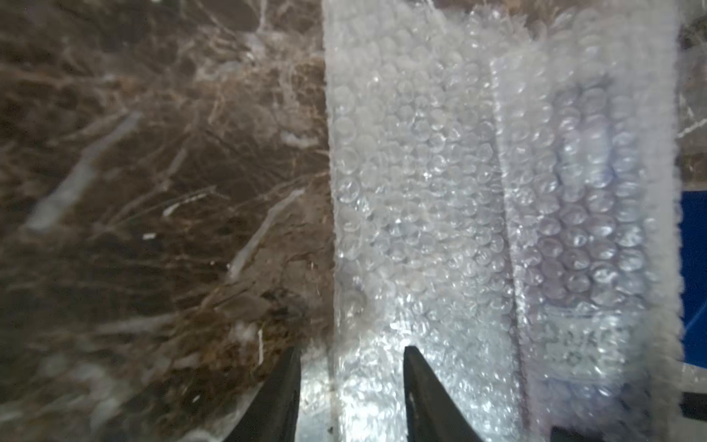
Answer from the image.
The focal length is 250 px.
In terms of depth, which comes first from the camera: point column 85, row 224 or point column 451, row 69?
point column 85, row 224
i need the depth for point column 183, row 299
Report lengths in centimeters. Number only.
8.5
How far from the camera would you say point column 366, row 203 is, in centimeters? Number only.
11.1
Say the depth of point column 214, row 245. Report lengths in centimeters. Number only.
8.8
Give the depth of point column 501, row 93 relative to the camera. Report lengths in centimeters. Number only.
12.4
